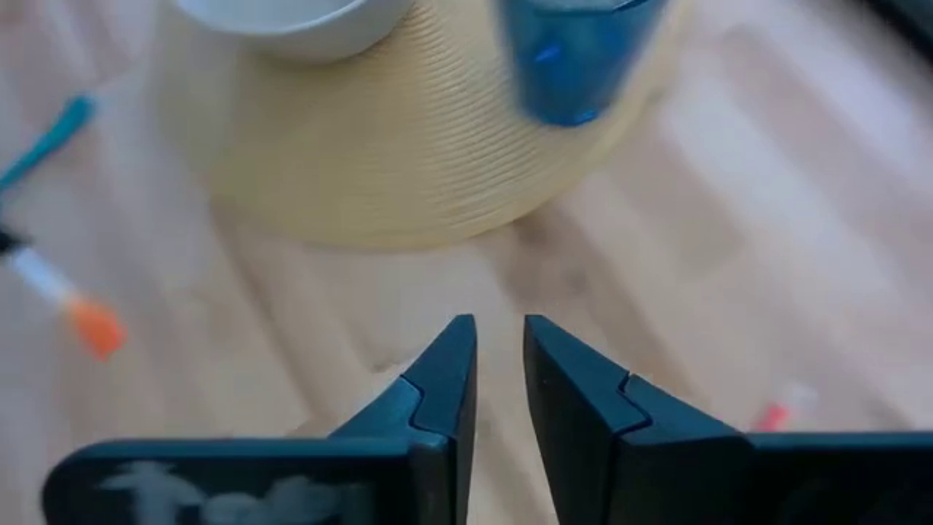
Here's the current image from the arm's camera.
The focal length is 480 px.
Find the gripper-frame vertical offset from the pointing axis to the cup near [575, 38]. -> 73 millimeters up
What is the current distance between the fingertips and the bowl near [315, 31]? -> 219 millimeters
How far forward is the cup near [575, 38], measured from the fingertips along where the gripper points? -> 114 millimeters
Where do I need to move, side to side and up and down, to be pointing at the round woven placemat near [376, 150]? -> 68 millimeters to the left and 16 millimeters up
